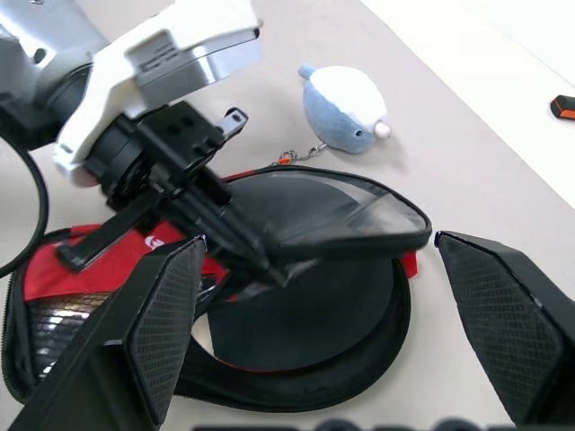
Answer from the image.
the spot at pixel column 74, row 52 depth estimate: 6.3 inches
the spot at pixel column 343, row 336 depth estimate: 9.4 inches
the spot at pixel column 478, row 145 depth estimate: 15.6 inches
the spot at pixel column 544, row 52 depth estimate: 20.1 inches
the spot at pixel column 68, row 161 depth estimate: 5.9 inches
the spot at pixel column 15, row 15 depth estimate: 6.1 inches
